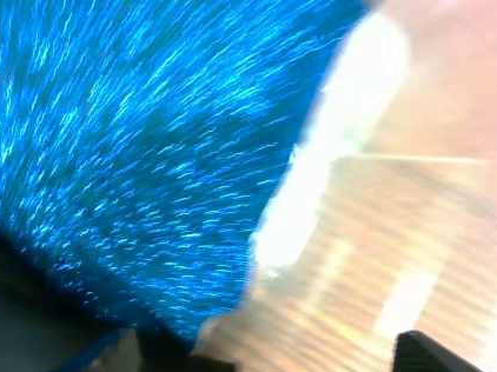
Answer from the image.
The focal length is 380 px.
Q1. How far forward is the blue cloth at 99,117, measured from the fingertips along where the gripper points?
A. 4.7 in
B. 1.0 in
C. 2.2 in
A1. A

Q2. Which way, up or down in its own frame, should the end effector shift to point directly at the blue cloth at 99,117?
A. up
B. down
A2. A

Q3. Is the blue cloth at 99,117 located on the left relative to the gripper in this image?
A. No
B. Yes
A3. B

